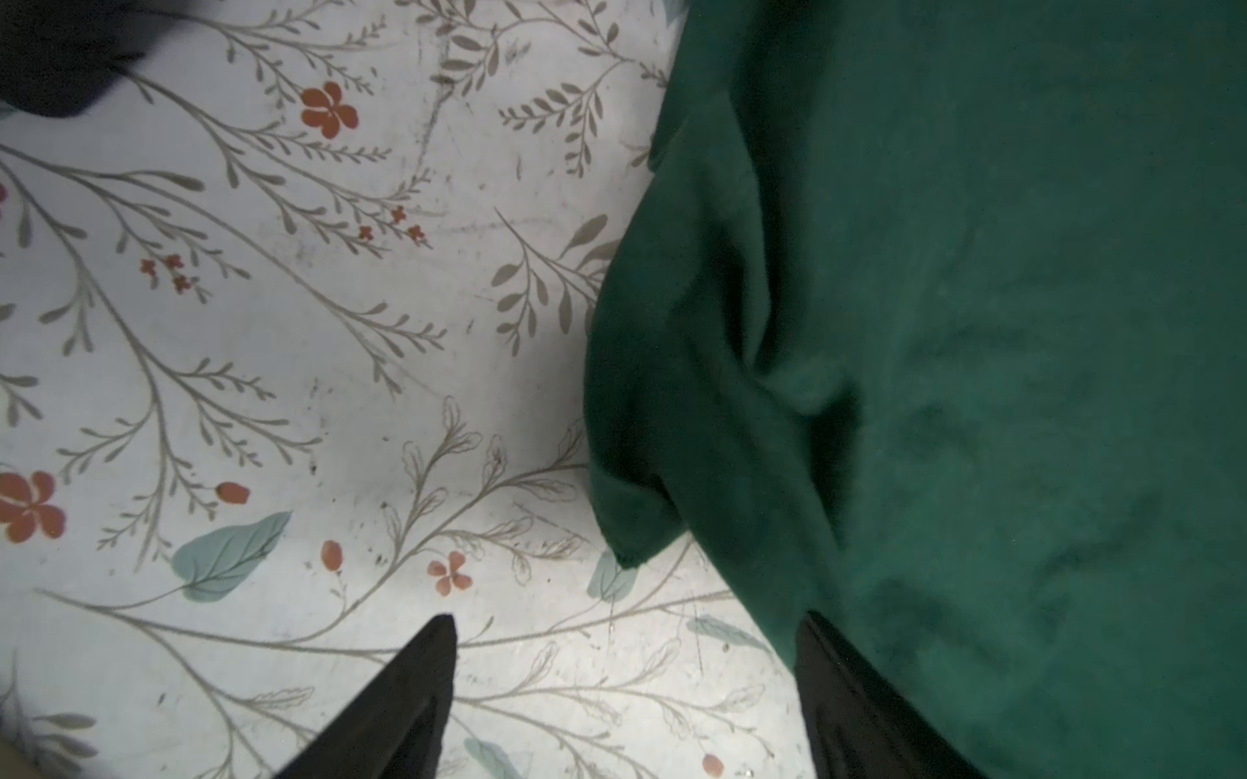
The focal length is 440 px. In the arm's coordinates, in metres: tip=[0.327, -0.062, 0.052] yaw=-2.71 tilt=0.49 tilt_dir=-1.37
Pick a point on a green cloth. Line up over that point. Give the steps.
Green cloth: pixel (916, 382)
Spot straight below the gripper: (603, 570)
Gap right in the picture ~ 0.090 m
Gap up in the picture ~ 0.053 m
Picture right, in the arm's axes = (cos(yaw), sin(yaw)) = (cos(-2.71), sin(-2.71)) = (-0.908, -0.418)
Picture up, in the arm's axes = (-sin(yaw), cos(yaw)) = (0.418, -0.908)
Move = gap right * picture right + gap up * picture up = 0.090 * (-0.908, -0.418) + 0.053 * (0.418, -0.908) = (-0.060, -0.086) m
Goal = tip + move = (0.327, -0.062) + (-0.060, -0.086) = (0.267, -0.148) m
Length of the move = sqrt((-0.060)**2 + (-0.086)**2) = 0.105 m
Already lined up (within 0.02 m)? 0.105 >= 0.02, so no
